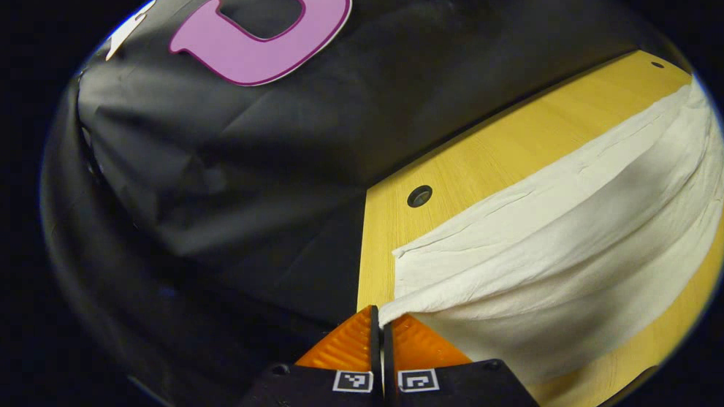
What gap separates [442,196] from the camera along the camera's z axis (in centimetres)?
42.0

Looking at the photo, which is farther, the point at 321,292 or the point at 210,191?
the point at 321,292

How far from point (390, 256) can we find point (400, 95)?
340 millimetres

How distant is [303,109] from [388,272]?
1.184 ft

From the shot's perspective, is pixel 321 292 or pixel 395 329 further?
pixel 321 292

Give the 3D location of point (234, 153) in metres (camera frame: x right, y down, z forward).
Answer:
(-0.263, -0.117, 0.421)

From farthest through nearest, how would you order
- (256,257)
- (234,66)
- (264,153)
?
1. (256,257)
2. (264,153)
3. (234,66)

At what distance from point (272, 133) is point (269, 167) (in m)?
0.088

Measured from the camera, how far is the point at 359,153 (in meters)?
0.477

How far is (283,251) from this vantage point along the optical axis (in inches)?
24.66

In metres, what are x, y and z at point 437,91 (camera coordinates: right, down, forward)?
(0.138, -0.245, 0.383)

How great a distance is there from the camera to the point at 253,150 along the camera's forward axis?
16.71 inches

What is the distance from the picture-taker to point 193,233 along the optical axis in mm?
521

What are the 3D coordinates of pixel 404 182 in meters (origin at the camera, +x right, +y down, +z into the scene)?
(0.097, -0.056, 0.531)

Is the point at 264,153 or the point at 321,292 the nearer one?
the point at 264,153

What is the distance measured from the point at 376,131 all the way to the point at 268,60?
0.263 m

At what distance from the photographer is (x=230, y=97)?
1.134ft

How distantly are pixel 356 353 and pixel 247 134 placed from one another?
0.444 meters

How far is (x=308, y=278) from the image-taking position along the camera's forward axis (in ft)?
2.222

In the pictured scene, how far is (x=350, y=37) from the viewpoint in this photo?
0.281 metres

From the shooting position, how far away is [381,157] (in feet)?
1.620

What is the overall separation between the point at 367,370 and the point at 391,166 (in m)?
0.487

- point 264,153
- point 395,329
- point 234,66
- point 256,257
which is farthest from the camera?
point 256,257
